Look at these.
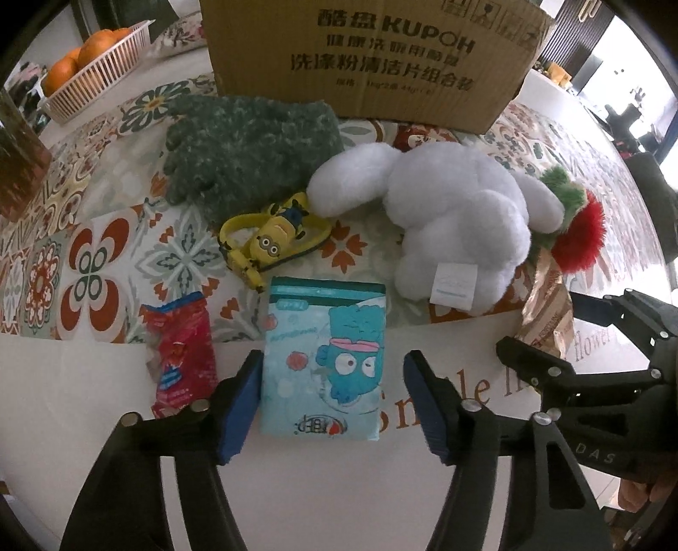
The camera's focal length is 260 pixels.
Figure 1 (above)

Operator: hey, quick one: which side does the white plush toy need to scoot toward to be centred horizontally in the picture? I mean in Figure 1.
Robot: left
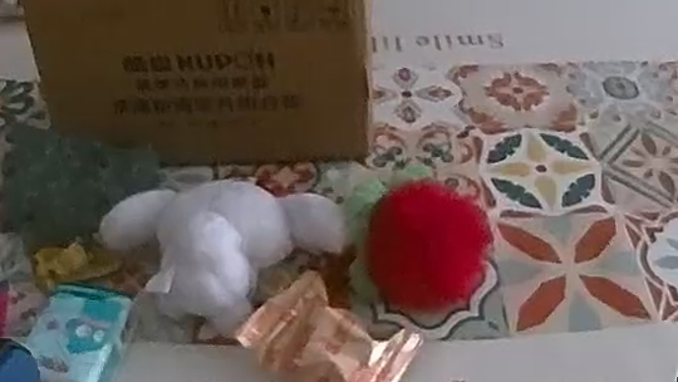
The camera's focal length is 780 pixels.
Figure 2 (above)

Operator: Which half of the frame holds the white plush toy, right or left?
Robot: left
